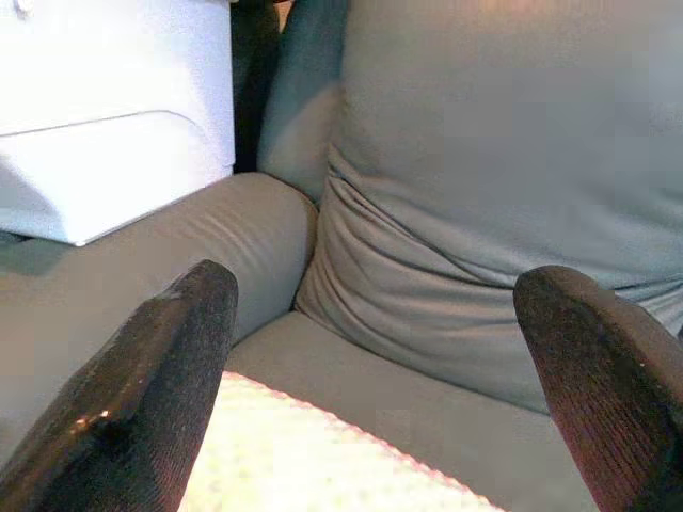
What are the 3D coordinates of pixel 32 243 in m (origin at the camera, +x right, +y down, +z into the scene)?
(-0.384, -0.009, 0.531)

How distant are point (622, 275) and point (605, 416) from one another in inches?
20.79

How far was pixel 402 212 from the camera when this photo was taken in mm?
581

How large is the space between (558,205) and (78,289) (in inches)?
21.50

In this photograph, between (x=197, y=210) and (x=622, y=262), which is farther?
(x=197, y=210)

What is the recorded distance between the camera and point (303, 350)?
619 millimetres

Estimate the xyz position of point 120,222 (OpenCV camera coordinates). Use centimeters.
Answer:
(-29.1, -3.7, 55.9)

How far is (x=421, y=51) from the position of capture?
1.723ft

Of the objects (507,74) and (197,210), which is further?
(197,210)

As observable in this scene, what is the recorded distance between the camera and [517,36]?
477 mm

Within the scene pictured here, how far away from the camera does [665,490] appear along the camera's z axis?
0.061 meters

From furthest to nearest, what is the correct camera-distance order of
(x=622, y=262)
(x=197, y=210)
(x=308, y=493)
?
(x=197, y=210) > (x=622, y=262) > (x=308, y=493)

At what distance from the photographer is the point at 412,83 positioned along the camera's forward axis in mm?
535

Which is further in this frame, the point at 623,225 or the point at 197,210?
the point at 197,210

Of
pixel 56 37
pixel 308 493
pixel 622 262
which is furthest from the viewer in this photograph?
pixel 622 262

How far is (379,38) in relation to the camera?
0.559 metres

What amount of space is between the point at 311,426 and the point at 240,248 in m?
0.297

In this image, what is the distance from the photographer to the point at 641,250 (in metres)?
0.501

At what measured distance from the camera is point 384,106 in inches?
22.13

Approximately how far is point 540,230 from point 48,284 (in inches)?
21.99

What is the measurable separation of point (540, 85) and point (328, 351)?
0.426 meters

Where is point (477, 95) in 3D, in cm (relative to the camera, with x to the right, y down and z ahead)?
(15.1, -17.8, 49.9)
